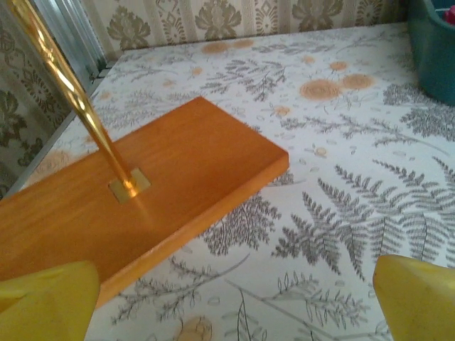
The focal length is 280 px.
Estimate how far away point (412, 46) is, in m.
0.310
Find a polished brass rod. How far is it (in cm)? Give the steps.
Location: (50, 47)
Endpoints: (66, 98), (82, 88)
Size in pixels = √((82 - 66)² + (98 - 88)²) = 19 px
True size ≈ 1.0 cm
Distance from the camera = focal length · true size / size in pixels = 280 · 1.0 / 19 = 14.7 cm
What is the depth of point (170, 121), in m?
0.254
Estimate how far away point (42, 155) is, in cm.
30.4
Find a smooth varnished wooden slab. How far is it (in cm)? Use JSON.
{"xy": [204, 163], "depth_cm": 21.2}
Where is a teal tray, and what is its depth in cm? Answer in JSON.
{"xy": [431, 35], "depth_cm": 22.8}
